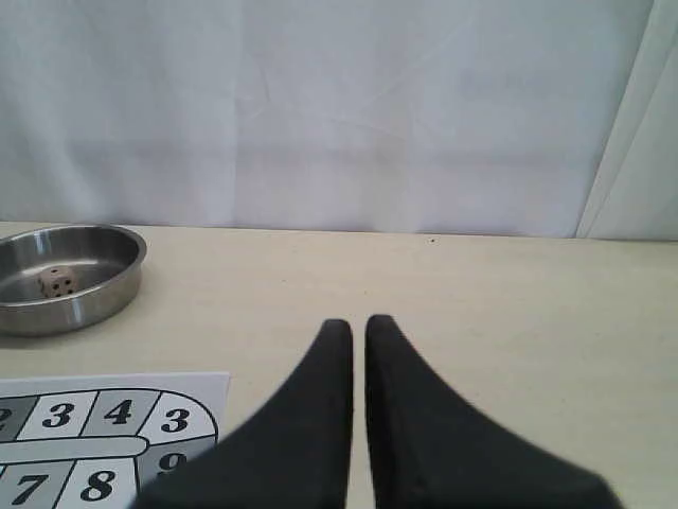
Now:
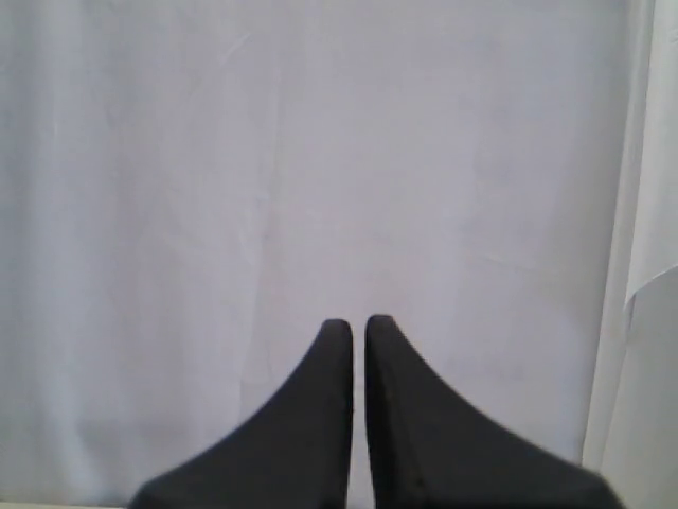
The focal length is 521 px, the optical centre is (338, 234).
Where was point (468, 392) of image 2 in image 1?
[483, 108]
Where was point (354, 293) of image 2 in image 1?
out of view
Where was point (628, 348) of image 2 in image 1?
[672, 52]
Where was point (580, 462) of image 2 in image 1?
[592, 180]
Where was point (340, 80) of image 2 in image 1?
out of view
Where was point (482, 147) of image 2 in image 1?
out of view
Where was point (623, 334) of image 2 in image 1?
[669, 35]
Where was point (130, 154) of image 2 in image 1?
out of view
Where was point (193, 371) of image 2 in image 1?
[180, 87]
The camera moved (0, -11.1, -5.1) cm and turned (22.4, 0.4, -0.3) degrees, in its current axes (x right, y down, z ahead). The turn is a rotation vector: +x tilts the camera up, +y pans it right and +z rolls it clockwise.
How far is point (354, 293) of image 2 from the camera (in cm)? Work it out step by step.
Match in image 1: out of view, so can't triangulate
Depth ~ 71.4 cm
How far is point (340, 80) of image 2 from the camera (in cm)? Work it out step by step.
Match in image 1: out of view, so can't triangulate
Depth ~ 69.9 cm
